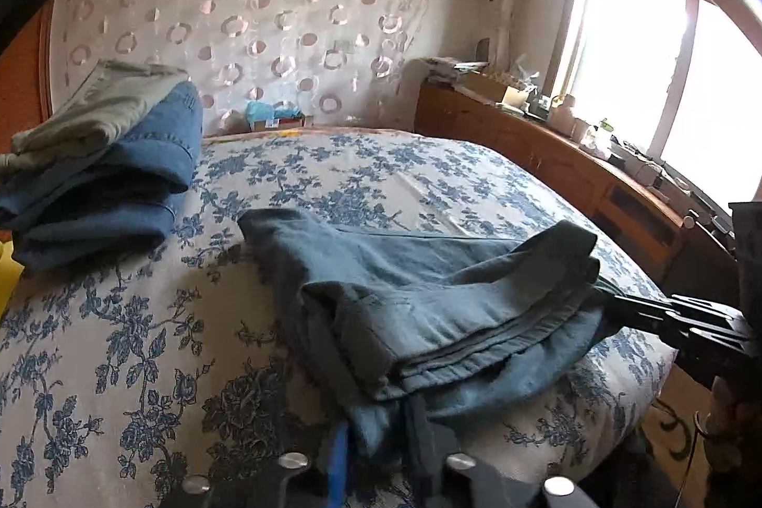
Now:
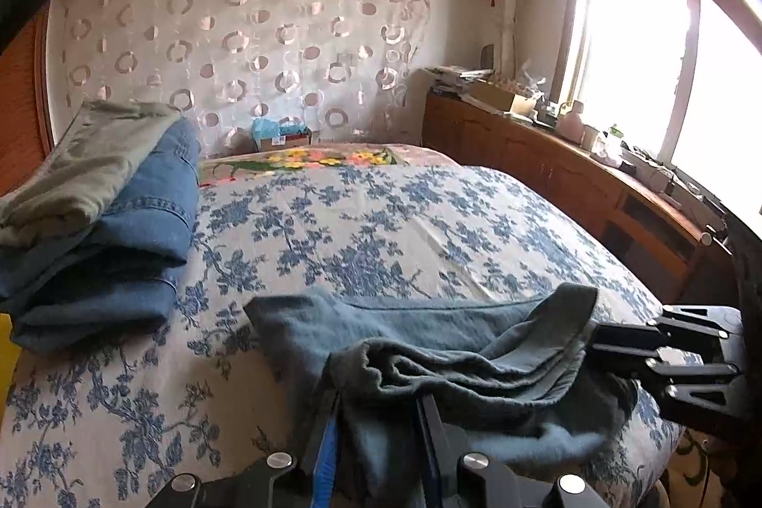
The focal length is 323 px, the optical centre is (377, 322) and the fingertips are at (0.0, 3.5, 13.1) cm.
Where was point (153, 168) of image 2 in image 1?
[163, 112]
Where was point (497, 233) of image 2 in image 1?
[476, 191]
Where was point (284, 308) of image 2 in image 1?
[274, 218]
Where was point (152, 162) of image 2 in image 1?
[162, 108]
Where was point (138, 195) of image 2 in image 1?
[150, 130]
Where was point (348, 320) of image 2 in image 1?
[332, 233]
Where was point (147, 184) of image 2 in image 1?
[158, 123]
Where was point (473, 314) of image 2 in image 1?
[450, 242]
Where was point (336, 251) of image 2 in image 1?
[324, 193]
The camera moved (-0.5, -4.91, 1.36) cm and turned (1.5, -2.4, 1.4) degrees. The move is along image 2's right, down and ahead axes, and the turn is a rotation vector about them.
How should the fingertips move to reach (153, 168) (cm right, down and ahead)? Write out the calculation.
Match in image 1: (163, 112)
Lens distortion: too large to triangulate
Estimated depth ≈ 17.7 cm
Right of the camera ≈ -16.8 cm
Down from the camera ≈ -11.5 cm
From the fingertips = (right, down, depth) − fingertips = (-16.8, -11.5, 17.7) − (0.0, 3.5, 13.1) = (-16.8, -15.0, 4.6) cm
Between the fingers? no
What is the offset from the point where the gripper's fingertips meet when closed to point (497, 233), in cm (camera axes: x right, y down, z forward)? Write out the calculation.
Match in image 1: (476, 191)
Lens distortion: too large to triangulate
Estimated depth ≈ 32.2 cm
Right of the camera ≈ 12.9 cm
Down from the camera ≈ -9.5 cm
From the fingertips = (right, down, depth) − fingertips = (12.9, -9.5, 32.2) − (0.0, 3.5, 13.1) = (12.9, -13.0, 19.1) cm
Between the fingers? no
